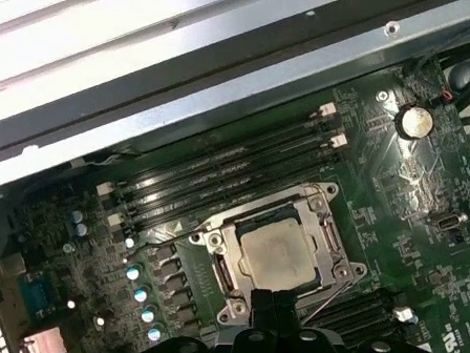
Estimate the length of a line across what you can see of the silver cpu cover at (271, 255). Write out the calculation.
True size ~ 8.3 cm
Endpoints: (216, 275), (338, 233)
Apparent size = sqrt((338 - 216)**2 + (275 - 233)**2) = 129 px
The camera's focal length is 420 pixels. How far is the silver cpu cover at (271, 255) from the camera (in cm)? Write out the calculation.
Depth = focal length * true size / apparent size = 420 * 8.3 / 129 = 27.0 cm
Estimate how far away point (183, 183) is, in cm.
27.1
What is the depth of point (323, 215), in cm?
26.6
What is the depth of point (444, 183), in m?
0.27
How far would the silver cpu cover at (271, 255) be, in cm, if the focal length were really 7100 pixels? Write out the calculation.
Depth = focal length * true size / apparent size = 7100 * 8.3 / 129 = 456.8 cm
